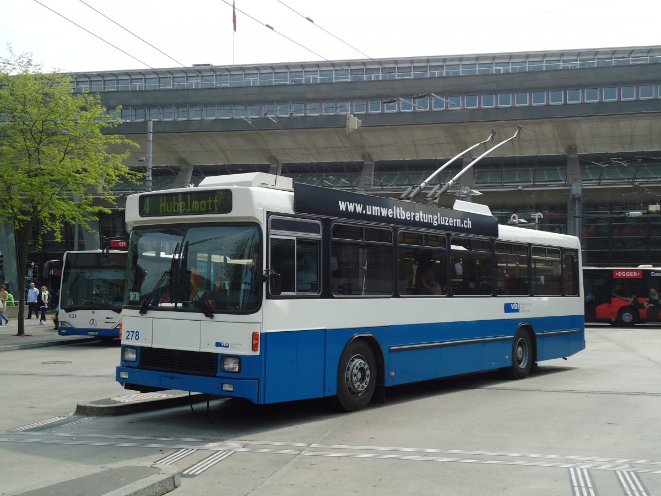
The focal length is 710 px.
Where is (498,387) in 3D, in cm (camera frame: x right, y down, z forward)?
(298, 248, 1258)

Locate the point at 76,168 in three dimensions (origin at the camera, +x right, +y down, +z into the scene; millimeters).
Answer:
(-8366, -2619, 23312)

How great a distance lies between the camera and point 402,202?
421 inches

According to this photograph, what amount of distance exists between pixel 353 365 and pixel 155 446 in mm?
3067

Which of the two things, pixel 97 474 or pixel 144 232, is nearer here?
pixel 97 474

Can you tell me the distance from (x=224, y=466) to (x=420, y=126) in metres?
35.0

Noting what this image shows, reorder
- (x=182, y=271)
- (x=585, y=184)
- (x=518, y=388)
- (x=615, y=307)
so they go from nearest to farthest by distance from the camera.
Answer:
(x=182, y=271), (x=518, y=388), (x=615, y=307), (x=585, y=184)

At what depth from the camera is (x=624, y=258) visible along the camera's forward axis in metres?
45.2

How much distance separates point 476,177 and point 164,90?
20886 mm

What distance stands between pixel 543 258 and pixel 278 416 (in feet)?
24.9

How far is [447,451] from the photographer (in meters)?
7.32

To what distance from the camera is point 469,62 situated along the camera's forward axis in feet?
176

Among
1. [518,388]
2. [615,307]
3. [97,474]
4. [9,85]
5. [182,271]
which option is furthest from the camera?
[615,307]

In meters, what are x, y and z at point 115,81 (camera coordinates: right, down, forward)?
(-18.17, -14.08, 59.84)

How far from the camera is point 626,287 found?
34.2 meters

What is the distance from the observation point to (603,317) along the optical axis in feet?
114

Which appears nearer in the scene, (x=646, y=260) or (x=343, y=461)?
(x=343, y=461)

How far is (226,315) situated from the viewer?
26.7 feet

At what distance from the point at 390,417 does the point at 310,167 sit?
38.6 metres

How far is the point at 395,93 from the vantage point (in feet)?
139

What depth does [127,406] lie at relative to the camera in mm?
9383

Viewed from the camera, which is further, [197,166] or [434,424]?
[197,166]

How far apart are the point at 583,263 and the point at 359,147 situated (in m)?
16.2
